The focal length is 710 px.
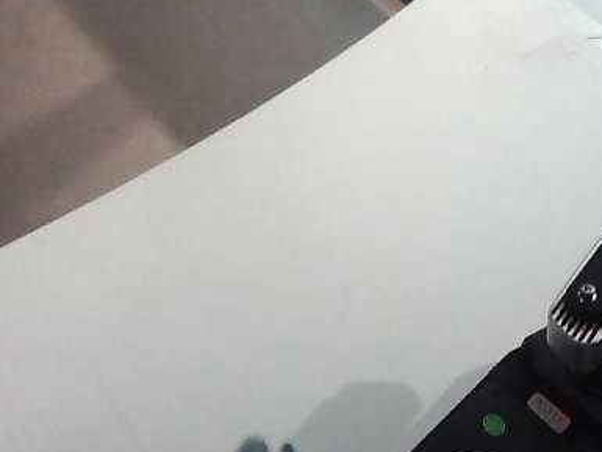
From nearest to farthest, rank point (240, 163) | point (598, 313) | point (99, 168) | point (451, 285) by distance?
point (598, 313)
point (451, 285)
point (240, 163)
point (99, 168)

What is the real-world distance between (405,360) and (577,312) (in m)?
0.122

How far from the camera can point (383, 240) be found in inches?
15.95

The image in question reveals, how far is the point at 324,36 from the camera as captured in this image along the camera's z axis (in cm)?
160.1

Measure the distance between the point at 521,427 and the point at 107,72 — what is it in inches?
50.77

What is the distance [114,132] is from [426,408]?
112.8 cm

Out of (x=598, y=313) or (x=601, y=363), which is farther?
(x=601, y=363)

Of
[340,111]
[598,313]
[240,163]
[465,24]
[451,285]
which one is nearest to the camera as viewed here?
[598,313]

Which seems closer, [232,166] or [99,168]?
[232,166]

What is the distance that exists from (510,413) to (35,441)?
0.213m

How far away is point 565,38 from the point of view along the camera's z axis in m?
0.528

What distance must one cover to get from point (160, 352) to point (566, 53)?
0.368m

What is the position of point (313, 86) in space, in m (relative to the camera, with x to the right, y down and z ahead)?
(0.008, -0.092, 0.464)

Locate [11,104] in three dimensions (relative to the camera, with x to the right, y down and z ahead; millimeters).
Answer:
(-546, -232, 1370)

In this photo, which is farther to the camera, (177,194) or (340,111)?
(340,111)

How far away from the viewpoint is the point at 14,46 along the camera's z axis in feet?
4.764

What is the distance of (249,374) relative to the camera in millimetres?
351

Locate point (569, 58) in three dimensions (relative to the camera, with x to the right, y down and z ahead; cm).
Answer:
(20.1, -12.5, 51.6)

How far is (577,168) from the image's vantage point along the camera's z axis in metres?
0.457

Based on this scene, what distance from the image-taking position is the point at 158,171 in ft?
1.345

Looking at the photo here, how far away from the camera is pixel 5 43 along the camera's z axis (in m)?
1.454

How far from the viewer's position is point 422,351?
371mm

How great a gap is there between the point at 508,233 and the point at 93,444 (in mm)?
253
